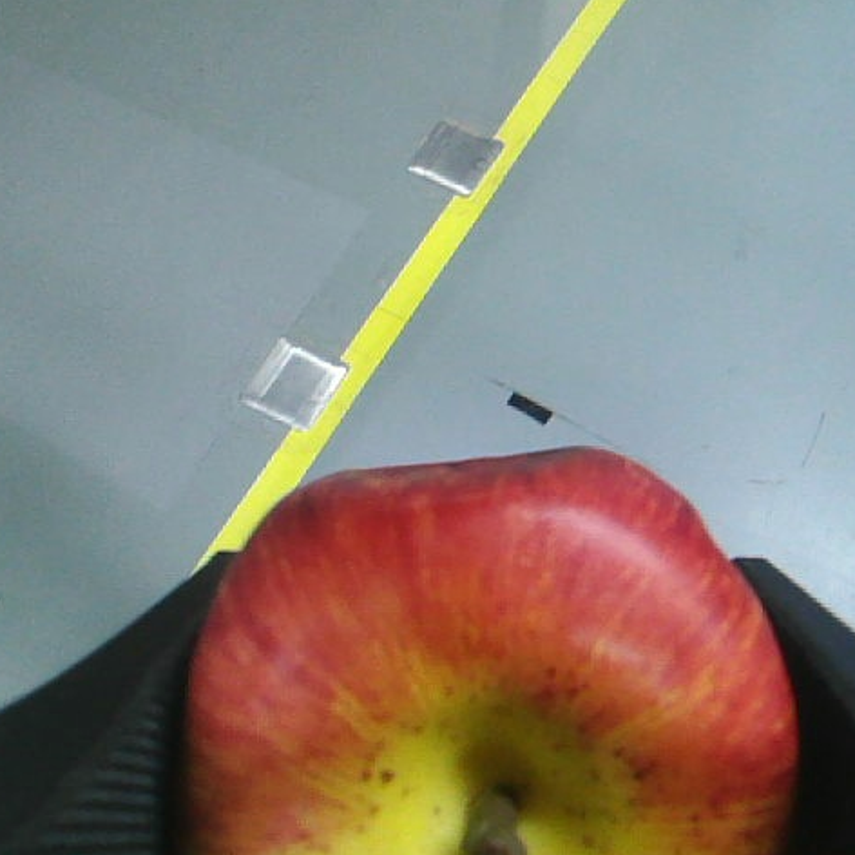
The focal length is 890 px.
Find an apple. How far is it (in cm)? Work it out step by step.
Pixel: (491, 658)
Opposite edges: (194, 653), (779, 653)
Size in the image = 779 - 194 = 585 px
Real size: about 6.3 cm
Distance from the camera = focal length * real size / size in the image = 890 * 6.3 / 585 = 9.6 cm
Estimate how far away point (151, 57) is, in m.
1.546
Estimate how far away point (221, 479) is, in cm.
119.9
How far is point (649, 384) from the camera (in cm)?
119.8
